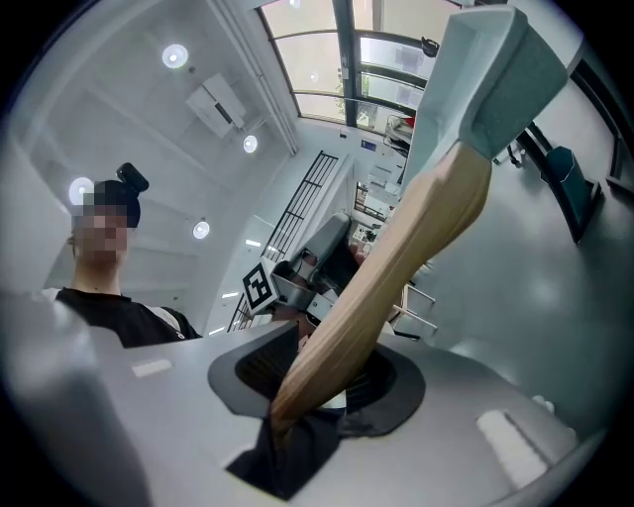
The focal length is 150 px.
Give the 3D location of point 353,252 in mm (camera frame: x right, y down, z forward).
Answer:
(53, 2, 229)

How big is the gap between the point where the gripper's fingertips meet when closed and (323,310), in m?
0.079

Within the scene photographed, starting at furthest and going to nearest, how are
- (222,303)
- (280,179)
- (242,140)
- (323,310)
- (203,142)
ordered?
(222,303)
(280,179)
(242,140)
(203,142)
(323,310)

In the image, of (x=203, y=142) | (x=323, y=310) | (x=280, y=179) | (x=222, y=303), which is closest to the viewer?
(x=323, y=310)

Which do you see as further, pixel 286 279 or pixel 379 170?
pixel 379 170

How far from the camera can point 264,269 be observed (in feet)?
0.648

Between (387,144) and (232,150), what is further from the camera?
(232,150)

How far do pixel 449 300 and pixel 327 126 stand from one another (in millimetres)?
4920

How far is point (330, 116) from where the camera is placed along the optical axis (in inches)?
140.75

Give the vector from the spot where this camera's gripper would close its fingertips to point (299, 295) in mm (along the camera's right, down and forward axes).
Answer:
(-16, 1, 67)

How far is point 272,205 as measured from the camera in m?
4.996

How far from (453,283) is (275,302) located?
158.9cm

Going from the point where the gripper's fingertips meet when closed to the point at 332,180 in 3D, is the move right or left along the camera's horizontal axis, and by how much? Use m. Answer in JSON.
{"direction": "right", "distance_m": 0.438}

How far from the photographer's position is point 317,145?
454.7 centimetres

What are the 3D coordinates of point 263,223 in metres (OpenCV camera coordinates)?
(-2.250, -1.097, 5.749)

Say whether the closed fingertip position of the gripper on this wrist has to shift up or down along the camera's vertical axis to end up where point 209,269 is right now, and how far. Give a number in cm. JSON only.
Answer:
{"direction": "down", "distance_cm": 74.2}

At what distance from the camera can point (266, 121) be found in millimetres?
3982

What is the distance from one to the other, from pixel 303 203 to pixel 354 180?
245.0 cm

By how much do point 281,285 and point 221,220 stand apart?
19.708 ft

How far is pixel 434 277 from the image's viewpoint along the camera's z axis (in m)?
1.453

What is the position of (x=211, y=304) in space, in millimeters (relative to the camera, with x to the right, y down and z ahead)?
(-5061, 2546, 5937)

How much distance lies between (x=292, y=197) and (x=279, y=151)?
2.155 meters

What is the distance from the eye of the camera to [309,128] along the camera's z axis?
12.913 ft

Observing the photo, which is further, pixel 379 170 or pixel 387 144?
pixel 379 170

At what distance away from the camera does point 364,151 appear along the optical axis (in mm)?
3882

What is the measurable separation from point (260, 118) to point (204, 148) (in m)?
1.880

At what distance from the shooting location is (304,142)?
4.648m
